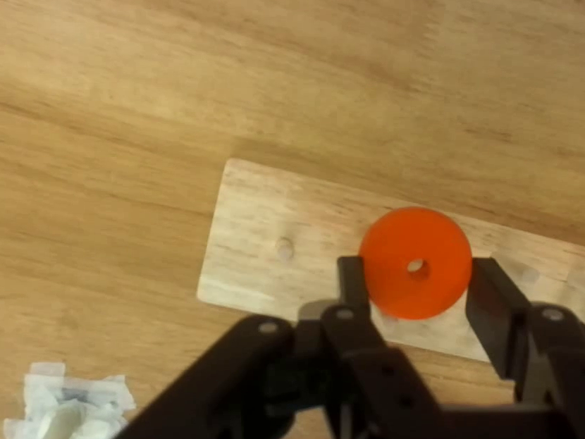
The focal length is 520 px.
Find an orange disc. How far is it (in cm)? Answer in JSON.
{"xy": [415, 247], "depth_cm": 16.4}
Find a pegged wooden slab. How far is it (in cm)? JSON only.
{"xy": [293, 219], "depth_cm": 19.8}
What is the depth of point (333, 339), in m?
0.12
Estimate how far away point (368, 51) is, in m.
0.19
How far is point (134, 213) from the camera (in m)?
0.19
